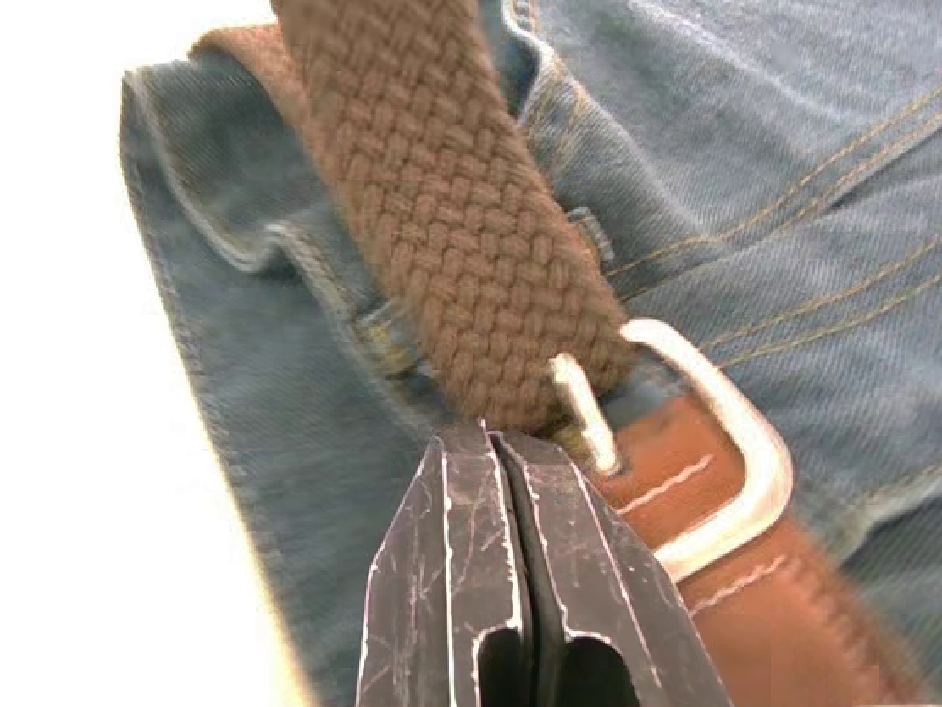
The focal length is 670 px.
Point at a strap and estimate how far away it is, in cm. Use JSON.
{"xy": [458, 226], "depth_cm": 10.4}
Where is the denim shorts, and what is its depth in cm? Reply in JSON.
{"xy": [759, 136], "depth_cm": 16.1}
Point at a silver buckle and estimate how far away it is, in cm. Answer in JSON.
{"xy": [748, 514], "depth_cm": 9.1}
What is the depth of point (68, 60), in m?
0.216
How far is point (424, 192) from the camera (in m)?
0.105
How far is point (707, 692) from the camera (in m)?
0.055
